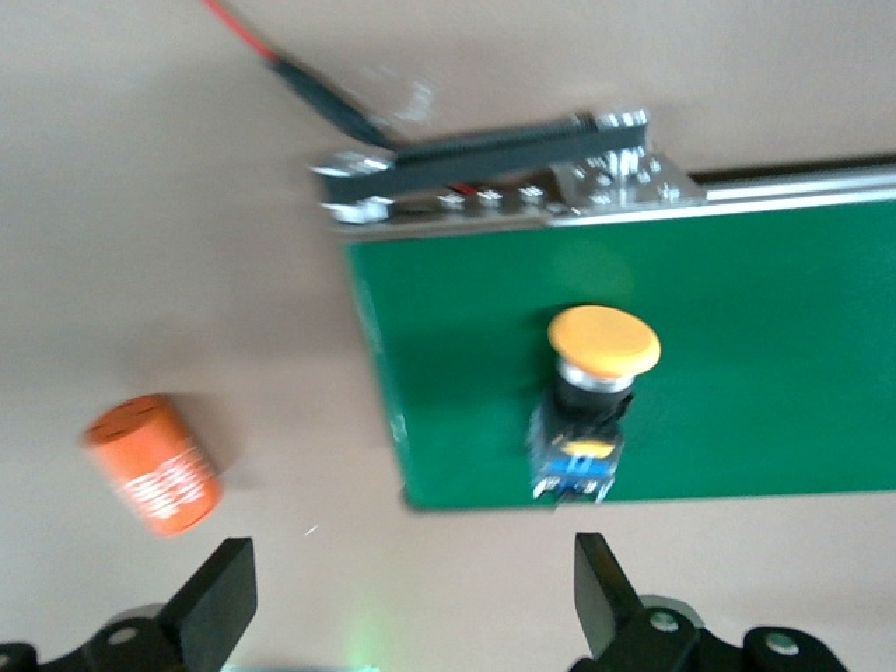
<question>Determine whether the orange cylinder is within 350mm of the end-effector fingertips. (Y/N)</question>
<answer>Y.</answer>
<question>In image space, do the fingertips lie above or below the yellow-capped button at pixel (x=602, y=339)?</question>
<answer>Below.</answer>
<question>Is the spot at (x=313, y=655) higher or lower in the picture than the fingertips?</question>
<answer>Lower.</answer>
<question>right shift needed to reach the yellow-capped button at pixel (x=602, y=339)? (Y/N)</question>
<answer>Y.</answer>
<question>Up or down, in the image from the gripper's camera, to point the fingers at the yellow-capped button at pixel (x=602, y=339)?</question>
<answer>Up.</answer>
